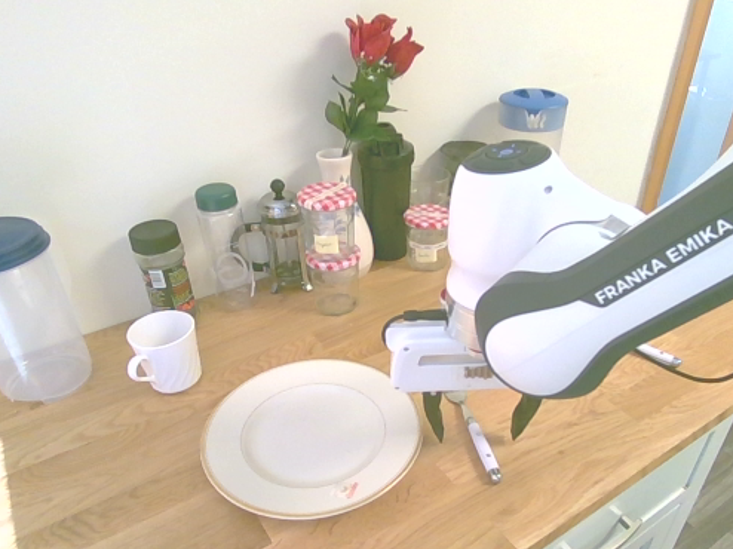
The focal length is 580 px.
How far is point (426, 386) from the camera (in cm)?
60.3
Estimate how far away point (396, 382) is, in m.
0.599
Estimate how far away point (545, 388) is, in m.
0.395
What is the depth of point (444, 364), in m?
0.581
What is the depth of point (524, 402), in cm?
62.9
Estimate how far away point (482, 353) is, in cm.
55.4
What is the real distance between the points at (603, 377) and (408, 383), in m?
0.253
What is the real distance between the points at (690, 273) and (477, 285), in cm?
20.0
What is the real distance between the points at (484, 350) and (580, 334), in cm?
17.8
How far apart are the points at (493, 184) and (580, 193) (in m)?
0.066
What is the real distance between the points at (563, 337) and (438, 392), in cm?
26.5
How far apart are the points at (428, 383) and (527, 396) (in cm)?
11.2
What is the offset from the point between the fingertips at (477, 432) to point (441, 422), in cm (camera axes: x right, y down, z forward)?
-4.5, -1.6, -3.0
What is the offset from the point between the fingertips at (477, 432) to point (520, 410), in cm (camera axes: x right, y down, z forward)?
4.1, -3.1, -4.5
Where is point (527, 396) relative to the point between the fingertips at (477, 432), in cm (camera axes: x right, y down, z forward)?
4.5, -4.7, -6.0
